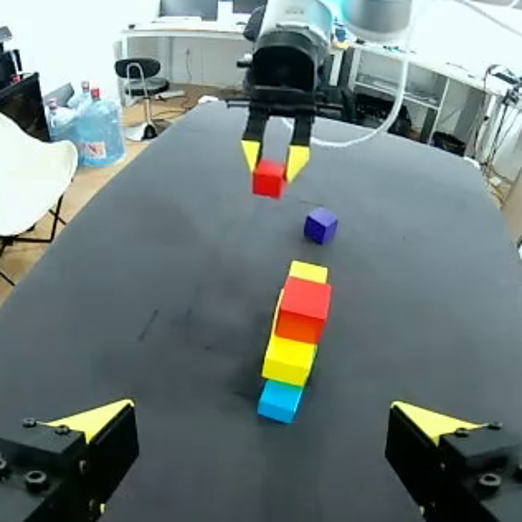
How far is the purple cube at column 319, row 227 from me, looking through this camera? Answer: 42.3cm
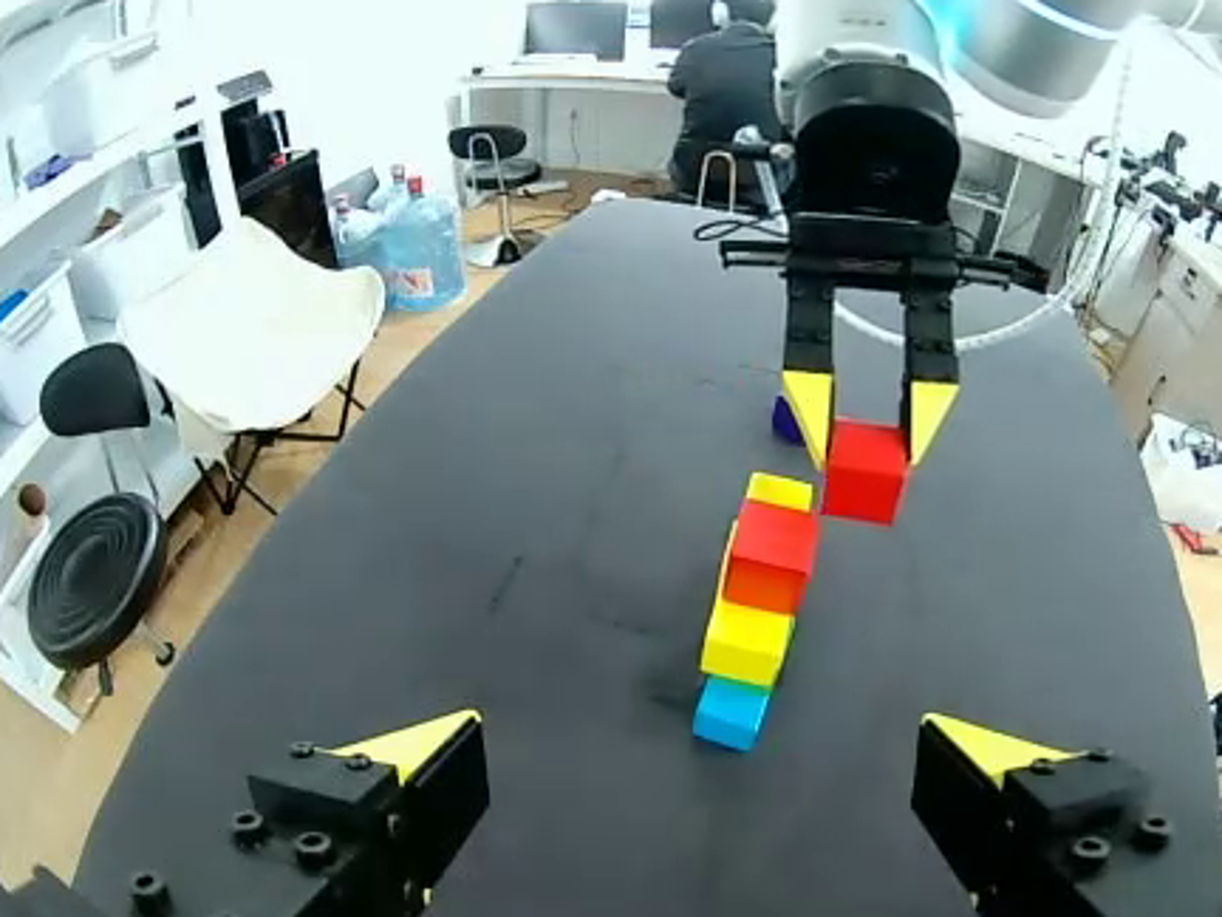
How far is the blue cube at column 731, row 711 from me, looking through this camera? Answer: 26.4cm
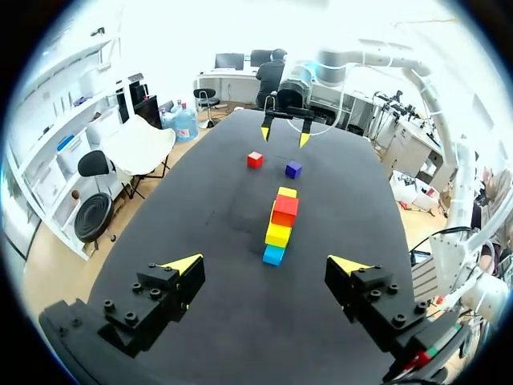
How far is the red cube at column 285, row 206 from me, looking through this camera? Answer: 22.1cm
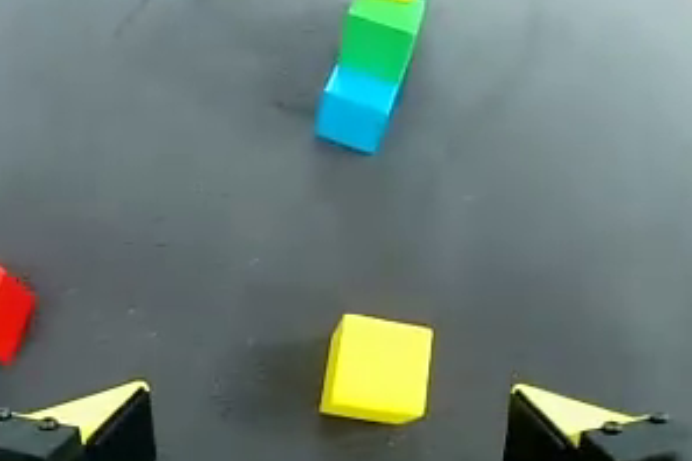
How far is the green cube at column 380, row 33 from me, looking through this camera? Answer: 19.6cm
